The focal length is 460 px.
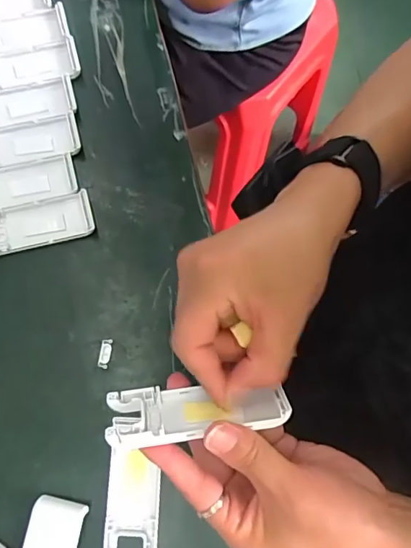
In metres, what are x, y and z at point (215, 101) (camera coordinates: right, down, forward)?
(0.014, -0.261, 0.747)

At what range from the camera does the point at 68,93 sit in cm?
43.2

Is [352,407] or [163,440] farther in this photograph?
[352,407]

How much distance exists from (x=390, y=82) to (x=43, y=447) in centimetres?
37.3

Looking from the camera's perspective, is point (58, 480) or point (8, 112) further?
point (8, 112)

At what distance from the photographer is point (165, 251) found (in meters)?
0.398

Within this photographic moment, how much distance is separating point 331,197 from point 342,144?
4.7 cm

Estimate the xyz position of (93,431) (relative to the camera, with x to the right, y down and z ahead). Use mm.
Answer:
(-89, 126, 348)

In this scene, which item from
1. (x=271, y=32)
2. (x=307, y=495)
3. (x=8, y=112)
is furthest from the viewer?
(x=271, y=32)

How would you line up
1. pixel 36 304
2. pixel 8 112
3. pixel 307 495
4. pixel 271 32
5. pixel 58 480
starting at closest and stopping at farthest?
pixel 307 495 < pixel 58 480 < pixel 36 304 < pixel 8 112 < pixel 271 32

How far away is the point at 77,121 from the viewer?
1.398ft

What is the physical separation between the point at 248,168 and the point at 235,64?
11.14 inches

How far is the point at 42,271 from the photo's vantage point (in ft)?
1.256

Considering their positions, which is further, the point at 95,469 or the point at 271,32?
the point at 271,32

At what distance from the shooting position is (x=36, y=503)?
31.7 centimetres

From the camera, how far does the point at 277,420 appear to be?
0.252 meters

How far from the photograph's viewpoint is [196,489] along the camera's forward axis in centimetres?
25.1

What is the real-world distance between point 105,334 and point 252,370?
160mm

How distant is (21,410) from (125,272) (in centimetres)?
14.0

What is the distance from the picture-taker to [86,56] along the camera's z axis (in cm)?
45.0

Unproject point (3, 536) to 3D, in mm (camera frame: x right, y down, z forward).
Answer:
(-148, 193, 311)

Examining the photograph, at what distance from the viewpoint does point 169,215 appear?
40.9 cm

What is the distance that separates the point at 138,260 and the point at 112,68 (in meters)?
0.195
